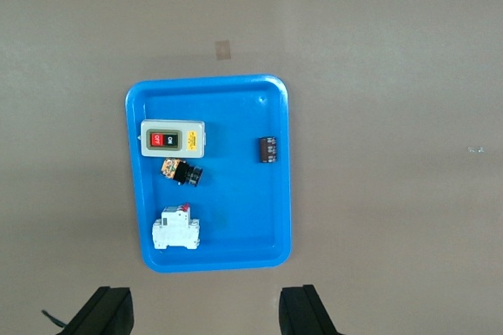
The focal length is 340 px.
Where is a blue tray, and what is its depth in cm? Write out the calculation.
Location: (239, 201)
Edges: (205, 78), (216, 269)
Span in the image = √((216 - 205)² + (269 - 78)²) = 191 px
Real span ≈ 33.0 cm
Distance = focal length × real span / span in the image = 340 × 33.0 / 191 = 58.7 cm
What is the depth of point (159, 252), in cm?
60.6
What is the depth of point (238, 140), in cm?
58.7
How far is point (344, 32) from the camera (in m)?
0.554
